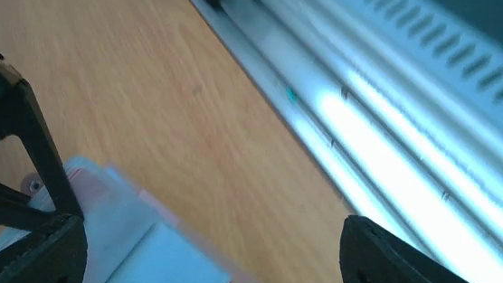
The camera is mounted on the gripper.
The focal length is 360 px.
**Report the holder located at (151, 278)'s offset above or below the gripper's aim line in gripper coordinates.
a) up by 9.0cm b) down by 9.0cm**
b

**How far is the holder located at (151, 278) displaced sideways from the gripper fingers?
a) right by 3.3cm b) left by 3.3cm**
b

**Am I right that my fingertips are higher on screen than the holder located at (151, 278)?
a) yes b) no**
a

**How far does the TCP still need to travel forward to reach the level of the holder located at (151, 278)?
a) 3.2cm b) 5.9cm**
b

